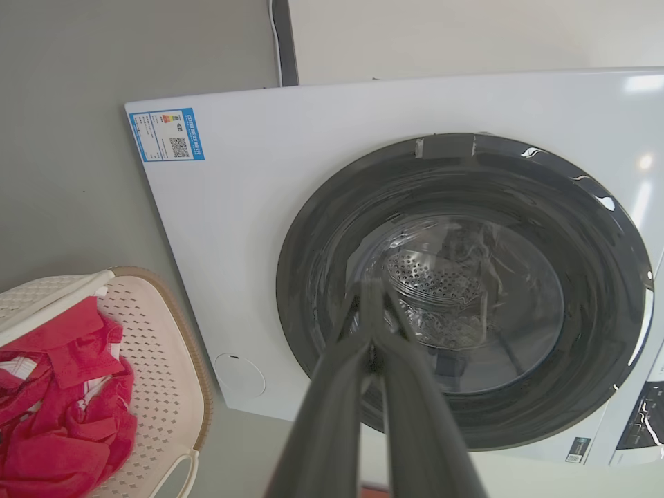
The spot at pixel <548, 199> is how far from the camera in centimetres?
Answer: about 36.1 cm
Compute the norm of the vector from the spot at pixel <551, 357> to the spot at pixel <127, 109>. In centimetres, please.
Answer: about 68.4 cm
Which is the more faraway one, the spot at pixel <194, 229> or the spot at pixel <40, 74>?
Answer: the spot at pixel <194, 229>
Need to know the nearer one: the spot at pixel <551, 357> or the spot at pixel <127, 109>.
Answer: the spot at pixel <551, 357>
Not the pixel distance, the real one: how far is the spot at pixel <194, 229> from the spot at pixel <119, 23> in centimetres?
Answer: about 30.6 cm
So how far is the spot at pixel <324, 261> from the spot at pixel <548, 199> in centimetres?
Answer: about 29.4 cm
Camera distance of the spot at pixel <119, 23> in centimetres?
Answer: about 51.6 cm
